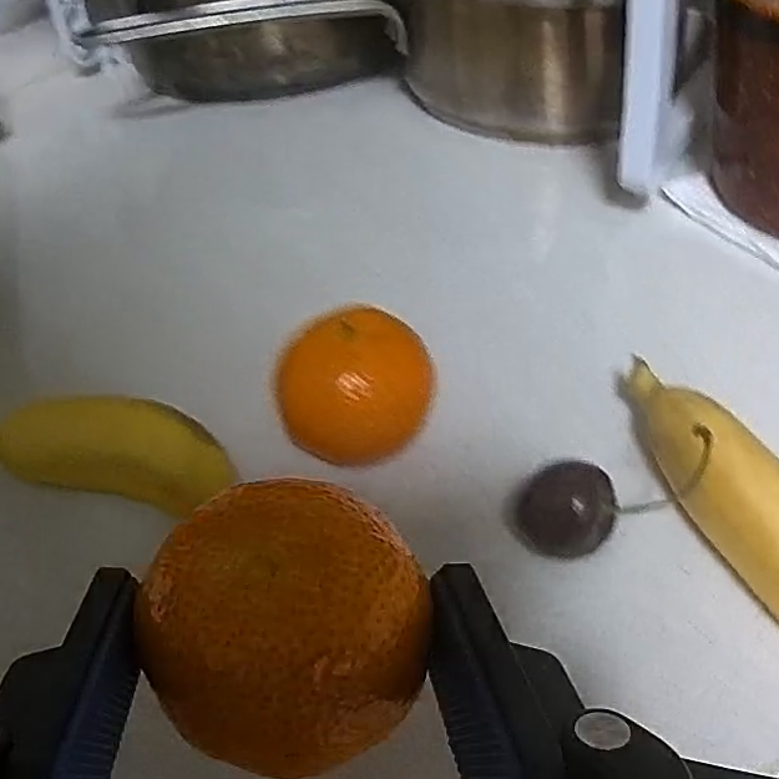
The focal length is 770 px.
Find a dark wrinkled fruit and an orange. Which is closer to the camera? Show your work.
Dark wrinkled fruit: at (565, 512), depth ≈ 18.3 cm
Orange: at (281, 625), depth ≈ 9.9 cm
Compare the depths: 9.9 < 18.3
Closer: orange
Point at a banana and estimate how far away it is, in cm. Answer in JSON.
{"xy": [765, 524], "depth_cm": 16.4}
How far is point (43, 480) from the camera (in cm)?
23.6
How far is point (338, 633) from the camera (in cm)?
9.8
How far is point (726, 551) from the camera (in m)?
0.176
